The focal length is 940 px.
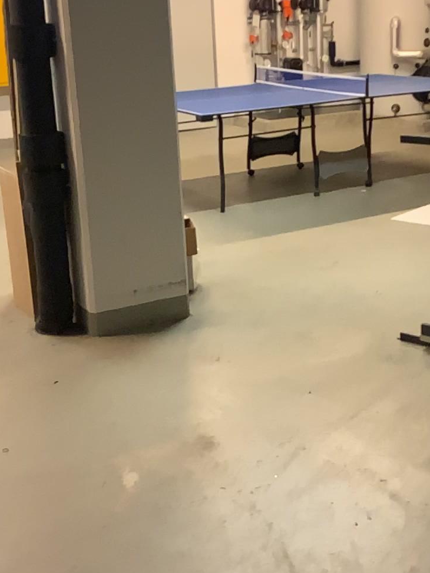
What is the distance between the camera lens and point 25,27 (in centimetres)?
412

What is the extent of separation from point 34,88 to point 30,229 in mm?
652

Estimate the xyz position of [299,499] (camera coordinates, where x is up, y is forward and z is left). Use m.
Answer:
(-0.66, 2.93, -0.26)

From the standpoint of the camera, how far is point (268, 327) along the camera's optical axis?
14.3 ft

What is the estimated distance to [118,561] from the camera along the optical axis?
106 inches

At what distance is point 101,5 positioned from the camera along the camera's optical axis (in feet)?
13.3

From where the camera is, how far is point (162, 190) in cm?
442

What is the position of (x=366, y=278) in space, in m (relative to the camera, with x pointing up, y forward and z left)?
(0.04, 4.92, -0.80)

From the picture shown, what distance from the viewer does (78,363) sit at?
409cm

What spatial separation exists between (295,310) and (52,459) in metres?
1.65

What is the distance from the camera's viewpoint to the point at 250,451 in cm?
326

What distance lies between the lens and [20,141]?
4313 millimetres

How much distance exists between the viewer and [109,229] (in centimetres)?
434

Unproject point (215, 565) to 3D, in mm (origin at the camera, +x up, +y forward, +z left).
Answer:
(-770, 2637, -4)
